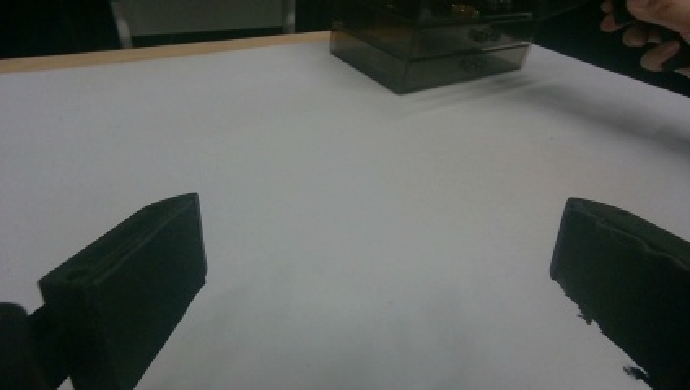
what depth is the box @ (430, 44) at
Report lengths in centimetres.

Approximately 35.3 cm.

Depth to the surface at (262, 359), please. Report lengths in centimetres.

It's roughly 14.7 cm from the lens.

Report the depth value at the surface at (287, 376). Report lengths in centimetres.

14.3 cm from the camera.

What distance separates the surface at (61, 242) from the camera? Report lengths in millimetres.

180 mm, roughly.

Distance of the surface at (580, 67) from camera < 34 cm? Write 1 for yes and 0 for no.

0

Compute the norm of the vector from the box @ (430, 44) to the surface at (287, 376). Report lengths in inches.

Somewhere around 12.9 in.

